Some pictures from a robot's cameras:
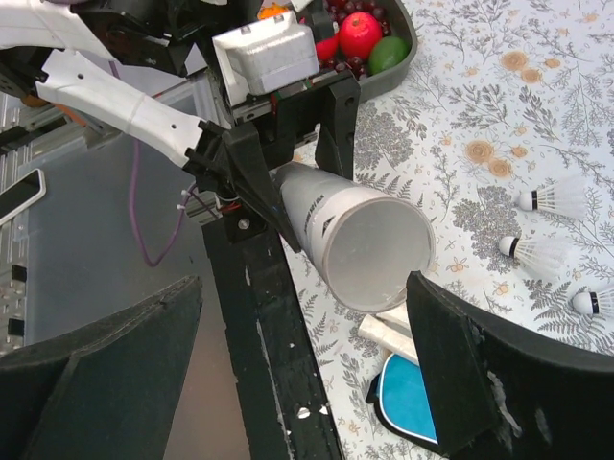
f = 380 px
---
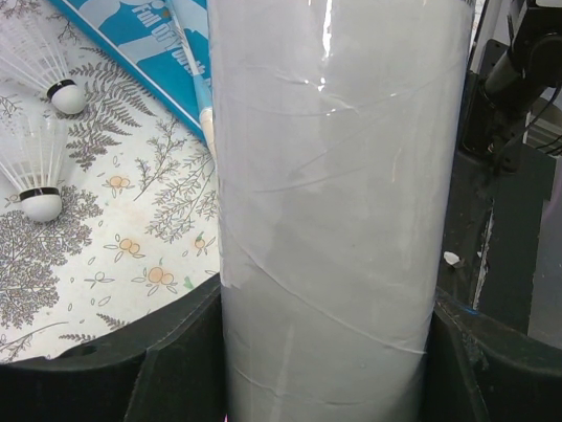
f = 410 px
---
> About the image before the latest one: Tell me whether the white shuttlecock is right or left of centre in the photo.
Right.
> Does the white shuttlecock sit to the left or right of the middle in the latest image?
Left.
